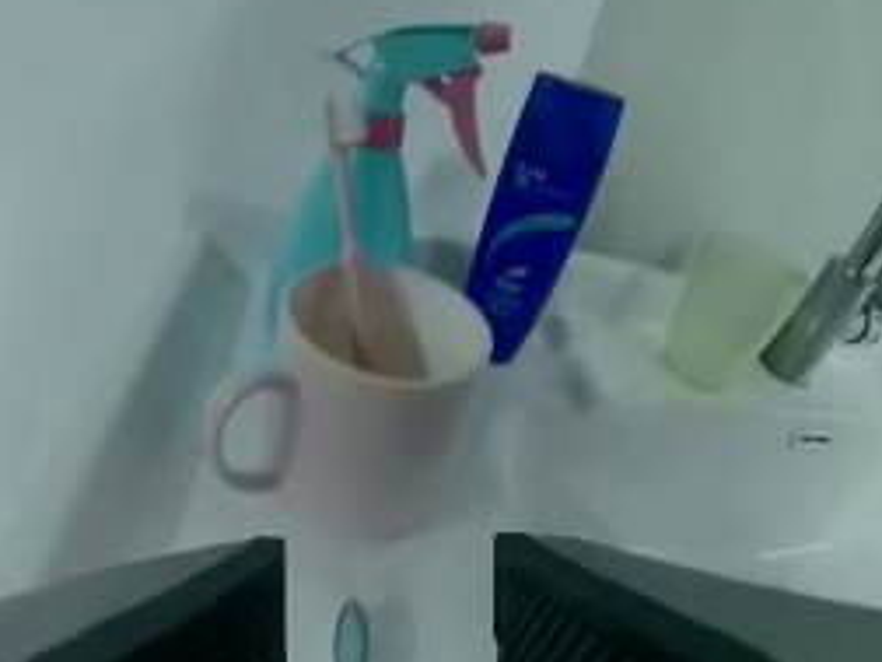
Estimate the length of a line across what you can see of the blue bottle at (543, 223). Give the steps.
Actual size: about 5.0 cm
Edges: (493, 204), (574, 236)
Size in pixels = sqrt((574 - 493)^2 + (236 - 204)^2) = 87 px
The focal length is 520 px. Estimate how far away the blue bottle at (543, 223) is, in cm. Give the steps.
Distance from the camera = focal length * actual size / size in pixels = 520 * 5.0 / 87 = 29.9 cm
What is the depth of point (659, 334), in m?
0.38
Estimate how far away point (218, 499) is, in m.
0.21
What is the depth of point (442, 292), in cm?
22.8
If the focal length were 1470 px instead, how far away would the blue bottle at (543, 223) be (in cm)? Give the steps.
Distance from the camera = focal length * actual size / size in pixels = 1470 * 5.0 / 87 = 84.5 cm
